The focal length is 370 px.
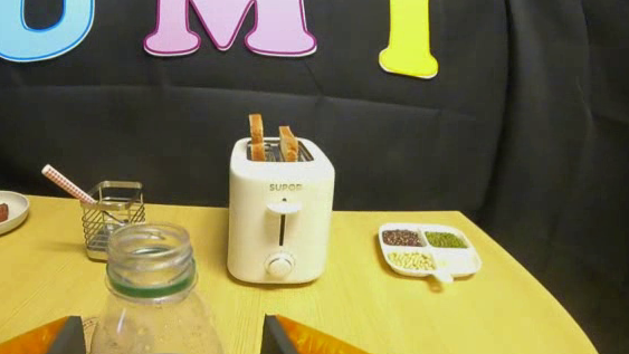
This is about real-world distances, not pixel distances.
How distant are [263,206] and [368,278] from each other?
18.9cm

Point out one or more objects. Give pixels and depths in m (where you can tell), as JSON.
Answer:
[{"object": "divided dish", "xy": [429, 251], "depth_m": 0.519}, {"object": "straw", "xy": [66, 183], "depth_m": 0.369}, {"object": "clear bottle", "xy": [152, 297]}, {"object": "white toaster", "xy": [280, 212], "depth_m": 0.384}, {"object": "wooden table", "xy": [496, 333]}]

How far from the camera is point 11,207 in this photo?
0.521 meters

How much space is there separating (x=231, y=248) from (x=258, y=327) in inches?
4.87

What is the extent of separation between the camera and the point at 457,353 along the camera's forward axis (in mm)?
318

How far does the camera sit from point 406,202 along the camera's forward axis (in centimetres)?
84.4

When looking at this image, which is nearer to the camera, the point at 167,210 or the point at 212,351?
the point at 212,351

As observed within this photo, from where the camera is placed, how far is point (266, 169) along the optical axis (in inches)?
15.86

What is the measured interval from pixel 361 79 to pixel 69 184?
592 mm

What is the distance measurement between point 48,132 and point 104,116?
0.450 feet

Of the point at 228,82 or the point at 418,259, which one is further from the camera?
the point at 228,82

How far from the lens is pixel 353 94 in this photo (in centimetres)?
74.2

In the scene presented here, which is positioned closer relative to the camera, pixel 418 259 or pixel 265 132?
pixel 418 259

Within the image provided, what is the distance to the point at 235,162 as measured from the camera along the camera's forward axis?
41.5 centimetres

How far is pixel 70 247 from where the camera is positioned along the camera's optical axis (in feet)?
1.479

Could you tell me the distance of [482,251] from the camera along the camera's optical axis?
561mm

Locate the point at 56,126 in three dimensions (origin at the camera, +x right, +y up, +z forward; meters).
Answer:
(-0.516, 0.125, 0.605)

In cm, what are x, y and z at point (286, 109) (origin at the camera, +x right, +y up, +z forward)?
(-5.1, 15.0, 71.2)
